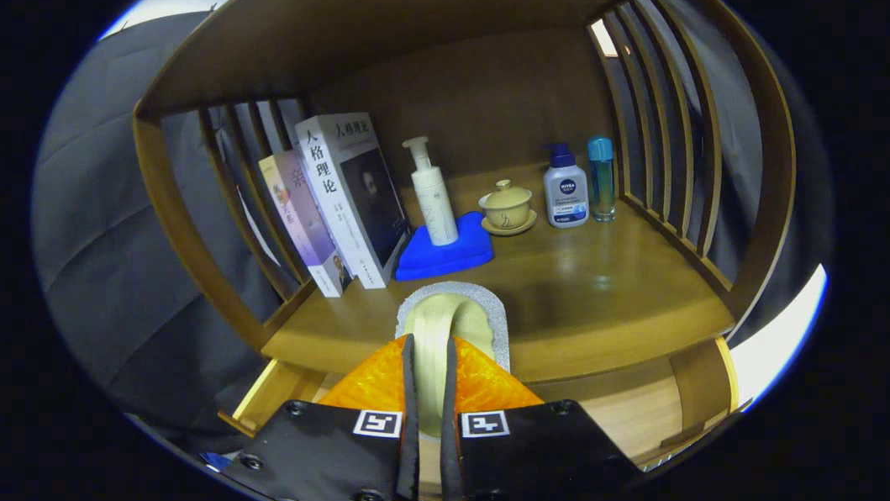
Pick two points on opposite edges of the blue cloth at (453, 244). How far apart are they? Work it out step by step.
Physical size ≈ 12.9 cm
Edge pixels: (399, 260), (488, 234)
Size in the image = sqrt((488 - 399)^2 + (260 - 234)^2) = 93 px
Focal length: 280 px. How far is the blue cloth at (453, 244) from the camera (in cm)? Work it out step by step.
Distance from the camera = focal length * physical size / size in the image = 280 * 12.9 / 93 = 38.8 cm
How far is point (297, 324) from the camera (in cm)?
32.1
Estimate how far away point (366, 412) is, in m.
0.064
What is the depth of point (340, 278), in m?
0.373
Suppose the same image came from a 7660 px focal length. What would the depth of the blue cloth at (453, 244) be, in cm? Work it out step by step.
Distance from the camera = focal length * physical size / size in the image = 7660 * 12.9 / 93 = 1062.5 cm
